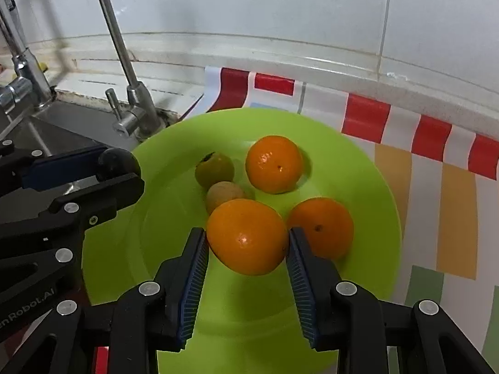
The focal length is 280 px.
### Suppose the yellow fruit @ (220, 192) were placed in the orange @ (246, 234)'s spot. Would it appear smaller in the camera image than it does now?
no

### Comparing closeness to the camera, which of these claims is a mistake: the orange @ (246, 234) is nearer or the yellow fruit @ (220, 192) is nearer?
the yellow fruit is nearer

